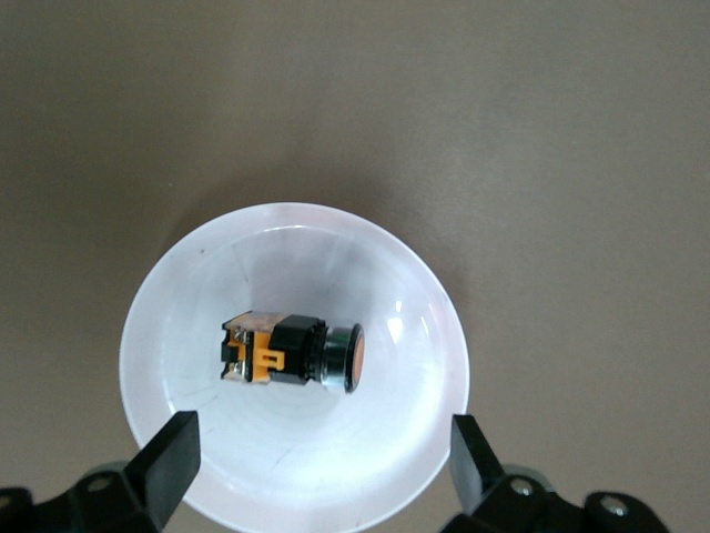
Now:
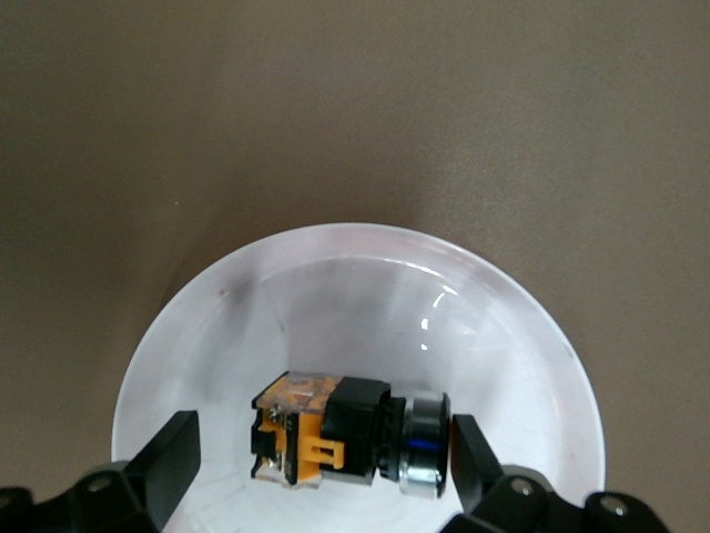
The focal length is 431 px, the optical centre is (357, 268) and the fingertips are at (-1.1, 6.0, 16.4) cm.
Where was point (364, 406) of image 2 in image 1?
[299, 330]
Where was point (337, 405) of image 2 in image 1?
[281, 329]
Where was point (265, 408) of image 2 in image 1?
[232, 329]
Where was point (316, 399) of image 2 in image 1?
[268, 325]
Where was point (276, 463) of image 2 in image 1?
[239, 368]
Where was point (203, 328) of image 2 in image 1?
[188, 277]
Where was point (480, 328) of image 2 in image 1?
[391, 282]
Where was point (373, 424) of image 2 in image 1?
[305, 341]
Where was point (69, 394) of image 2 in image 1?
[87, 325]
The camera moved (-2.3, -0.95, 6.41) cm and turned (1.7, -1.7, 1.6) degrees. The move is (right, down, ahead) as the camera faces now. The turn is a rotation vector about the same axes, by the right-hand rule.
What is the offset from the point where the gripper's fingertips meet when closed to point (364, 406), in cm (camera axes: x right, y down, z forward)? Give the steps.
In image 1: (299, 330)
Lens distortion: small
Without the rotation = (299, 330) rotated by (-1.7, 1.7, -1.6) degrees = (314, 344)
Disparity in y = 344 - 406 = -62 px
Pixels from centre = 344 - 268 = 76 px
Depth = (focal length × move down - pixels from centre × move ahead) / disparity = (431 × (-0.95) - 76 × 6.41) / (-62) = (-409.45 - 487.16) / (-62) = -896.61 / (-62) = 14.5 cm
Right of the camera = (x - centre x) × depth / focal length = (364 - 357) × 14.5 / 431 = 0.2 cm
Down from the camera = (y - centre y) × depth / focal length = (406 - 268) × 14.5 / 431 = 4.6 cm
From the fingertips = (right, down, depth) - fingertips = (0.2, 4.6, 14.5) - (-1.1, 6.0, 16.4) = (1.3, -1.4, -1.9) cm
Between the fingers? maybe
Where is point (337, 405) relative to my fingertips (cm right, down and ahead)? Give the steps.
In image 1: (281, 329)
Lens distortion: small
Without the rotation = (281, 329) rotated by (-1.7, 1.7, -1.6) degrees = (296, 344)
Disparity in y = 344 - 405 = -61 px
Pixels from centre = 344 - 268 = 76 px
Depth = (focal length × move down - pixels from centre × move ahead) / disparity = (431 × (-0.95) - 76 × 6.41) / (-61) = (-409.45 - 487.16) / (-61) = -896.61 / (-61) = 14.7 cm
Right of the camera = (x - centre x) × depth / focal length = (337 - 357) × 14.7 / 431 = -0.7 cm
Down from the camera = (y - centre y) × depth / focal length = (405 - 268) × 14.7 / 431 = 4.7 cm
From the fingertips = (right, down, depth) - fingertips = (-0.7, 4.7, 14.7) - (-1.1, 6.0, 16.4) = (0.4, -1.3, -1.7) cm
Between the fingers? maybe
